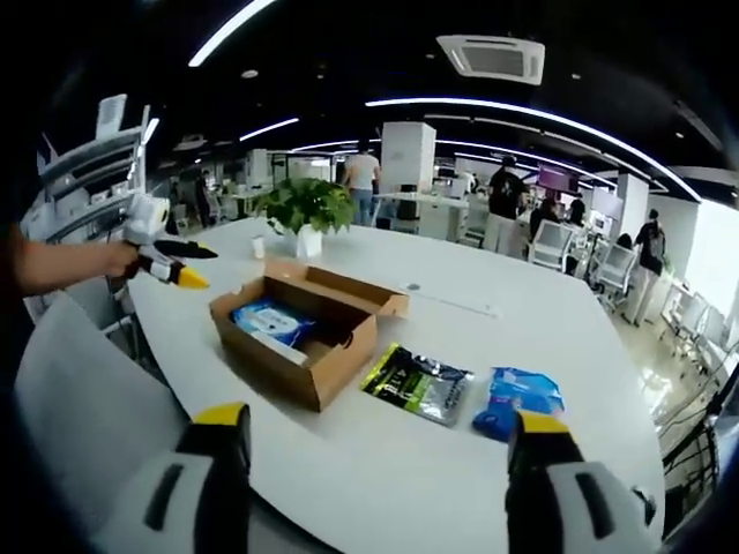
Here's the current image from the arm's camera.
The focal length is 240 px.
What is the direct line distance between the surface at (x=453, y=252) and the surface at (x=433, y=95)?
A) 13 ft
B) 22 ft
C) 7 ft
A) 13 ft
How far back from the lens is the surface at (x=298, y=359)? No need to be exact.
1 ft
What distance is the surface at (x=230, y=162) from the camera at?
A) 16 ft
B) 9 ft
A) 16 ft
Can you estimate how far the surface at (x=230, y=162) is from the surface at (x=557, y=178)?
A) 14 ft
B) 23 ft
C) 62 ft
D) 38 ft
B) 23 ft
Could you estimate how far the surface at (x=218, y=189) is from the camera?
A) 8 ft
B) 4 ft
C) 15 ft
C) 15 ft
